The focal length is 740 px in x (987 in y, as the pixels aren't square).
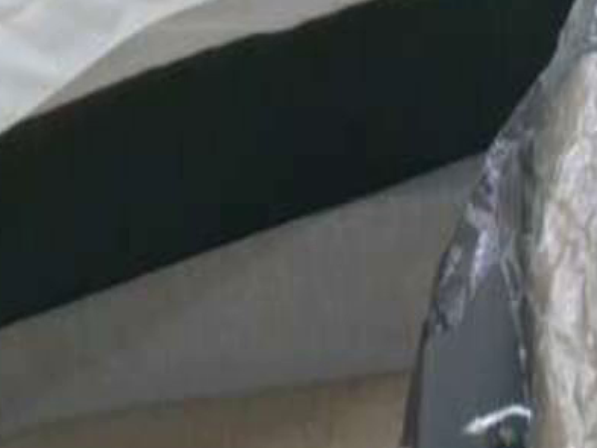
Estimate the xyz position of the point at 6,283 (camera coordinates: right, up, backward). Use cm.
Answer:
(-19.7, -3.3, -55.9)

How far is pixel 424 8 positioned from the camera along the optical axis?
52.2cm

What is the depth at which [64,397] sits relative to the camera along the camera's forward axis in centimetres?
72.7

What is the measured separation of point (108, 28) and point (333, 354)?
0.321m

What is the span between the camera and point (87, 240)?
55.7cm

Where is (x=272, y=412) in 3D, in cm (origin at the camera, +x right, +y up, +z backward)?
(-2.1, -13.4, -70.8)

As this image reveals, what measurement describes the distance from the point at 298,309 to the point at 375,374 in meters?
0.095

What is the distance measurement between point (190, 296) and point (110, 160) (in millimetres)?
151

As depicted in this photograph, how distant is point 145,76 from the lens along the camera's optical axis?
504 millimetres

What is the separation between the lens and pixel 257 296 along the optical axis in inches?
25.68

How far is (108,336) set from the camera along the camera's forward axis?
0.684m

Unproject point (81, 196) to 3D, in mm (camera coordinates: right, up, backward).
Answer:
(-141, 12, -539)

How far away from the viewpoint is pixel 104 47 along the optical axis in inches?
17.91

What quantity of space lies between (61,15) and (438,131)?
10.75 inches

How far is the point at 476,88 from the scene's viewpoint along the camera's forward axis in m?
0.564

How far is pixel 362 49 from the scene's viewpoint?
1.733 feet

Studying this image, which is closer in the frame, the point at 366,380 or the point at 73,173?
the point at 73,173

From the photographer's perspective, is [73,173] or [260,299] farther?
[260,299]

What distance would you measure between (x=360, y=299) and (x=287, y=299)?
6.3 cm

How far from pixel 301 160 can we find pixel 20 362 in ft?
1.017
